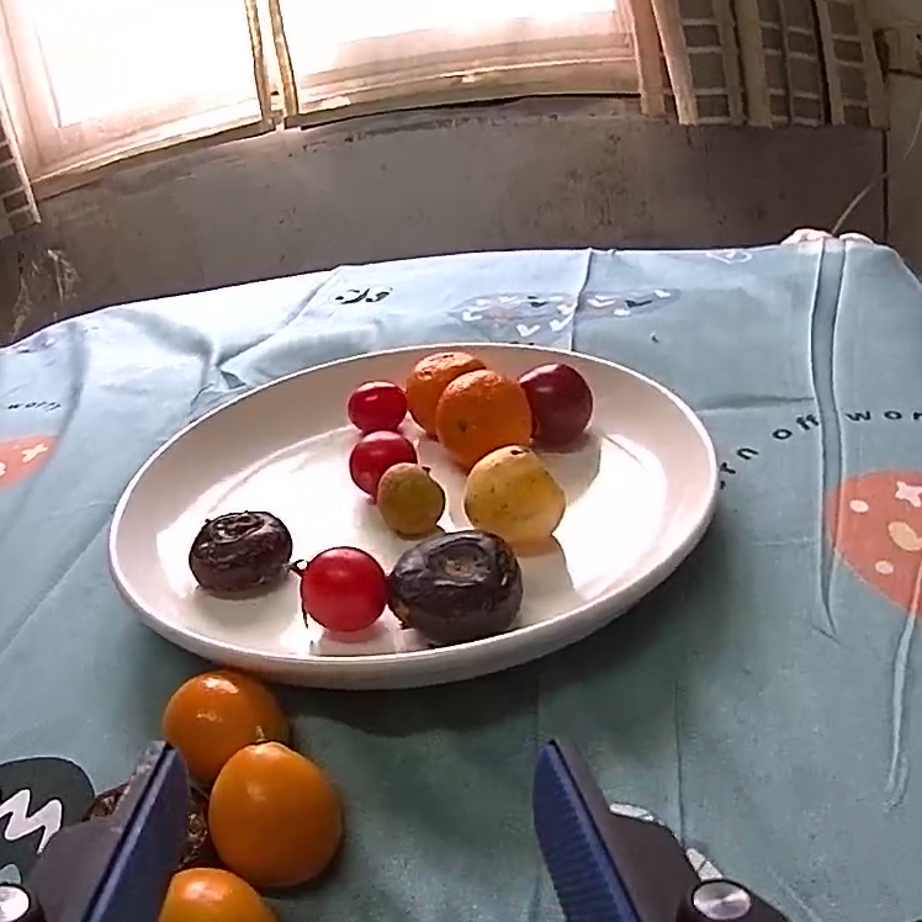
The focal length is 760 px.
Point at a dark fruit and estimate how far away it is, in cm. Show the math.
Location: (454, 586)
Edge pixels: (389, 596), (522, 578)
Size in the image = sqrt((522 - 389)^2 + (596 - 578)^2) = 134 px
Actual size ≈ 4.5 cm
Depth = focal length * actual size / size in the image = 760 * 4.5 / 134 = 25.5 cm
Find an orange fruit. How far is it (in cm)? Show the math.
Location: (276, 807)
Edge pixels: (215, 782), (334, 853)
Size in the image = sqrt((334 - 215)^2 + (853 - 782)^2) = 139 px
Actual size ≈ 3.7 cm
Depth = focal length * actual size / size in the image = 760 * 3.7 / 139 = 20.2 cm
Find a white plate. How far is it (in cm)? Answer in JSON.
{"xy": [639, 480], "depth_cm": 31.1}
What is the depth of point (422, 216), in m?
1.071
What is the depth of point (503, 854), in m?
0.191
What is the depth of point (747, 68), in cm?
67.7
